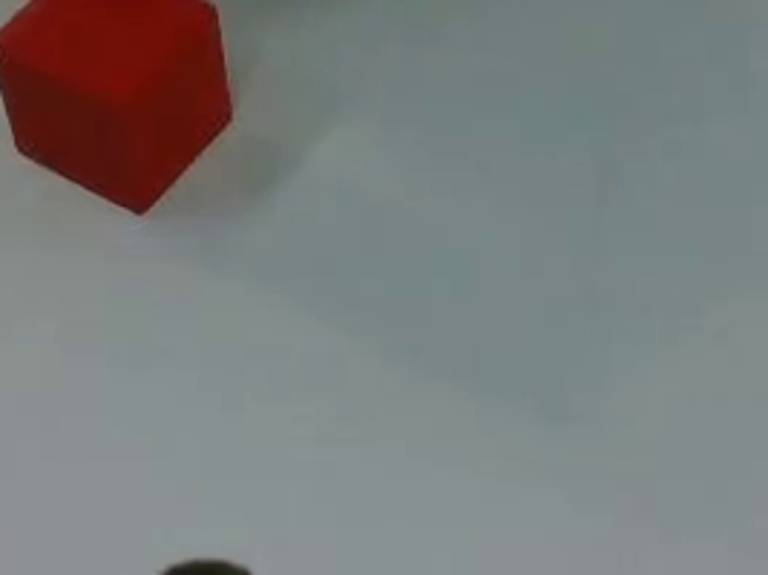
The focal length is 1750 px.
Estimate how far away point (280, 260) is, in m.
0.508
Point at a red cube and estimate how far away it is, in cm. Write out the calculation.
Location: (110, 67)
Edges: (6, 24), (219, 131)
Span in the image = √((219 − 6)² + (131 − 24)²) = 238 px
Actual span ≈ 7.2 cm
Depth = focal length × actual span / span in the image = 1750 × 7.2 / 238 = 52.9 cm
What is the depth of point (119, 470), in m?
0.465
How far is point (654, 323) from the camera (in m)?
0.487
